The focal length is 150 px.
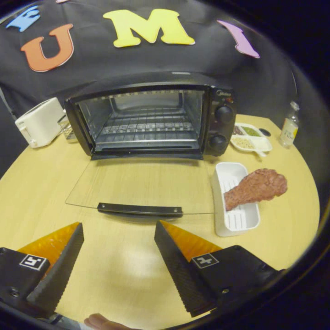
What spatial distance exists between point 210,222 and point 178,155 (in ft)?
0.60

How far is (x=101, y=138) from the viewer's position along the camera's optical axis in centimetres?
35.1

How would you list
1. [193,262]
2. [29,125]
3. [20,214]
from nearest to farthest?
[193,262] < [20,214] < [29,125]

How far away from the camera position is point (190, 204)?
279 millimetres

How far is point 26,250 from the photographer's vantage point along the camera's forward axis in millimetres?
50

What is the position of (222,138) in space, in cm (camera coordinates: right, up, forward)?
(13.4, 6.6, 30.7)

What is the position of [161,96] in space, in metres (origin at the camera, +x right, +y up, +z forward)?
(0.005, 0.266, 0.461)

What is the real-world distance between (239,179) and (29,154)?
720 millimetres

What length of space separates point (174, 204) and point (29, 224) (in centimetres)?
33.8

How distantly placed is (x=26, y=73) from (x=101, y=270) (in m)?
0.93

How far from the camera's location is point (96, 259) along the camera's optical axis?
18.2 cm

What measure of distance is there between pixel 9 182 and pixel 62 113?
15.88 inches

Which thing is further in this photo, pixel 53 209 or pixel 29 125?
pixel 29 125

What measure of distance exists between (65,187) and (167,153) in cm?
27.0

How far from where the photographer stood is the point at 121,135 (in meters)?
0.38

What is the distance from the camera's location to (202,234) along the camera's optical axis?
0.768 feet

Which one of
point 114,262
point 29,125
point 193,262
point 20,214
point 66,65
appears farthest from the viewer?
point 66,65

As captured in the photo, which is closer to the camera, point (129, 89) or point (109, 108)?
point (129, 89)

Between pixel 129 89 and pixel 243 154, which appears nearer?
pixel 129 89

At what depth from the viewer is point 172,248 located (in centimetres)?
9.7

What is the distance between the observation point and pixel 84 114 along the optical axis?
0.26 metres

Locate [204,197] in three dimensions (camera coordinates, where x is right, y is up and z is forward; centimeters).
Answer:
(8.5, -7.4, 29.1)

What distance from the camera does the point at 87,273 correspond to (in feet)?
0.51
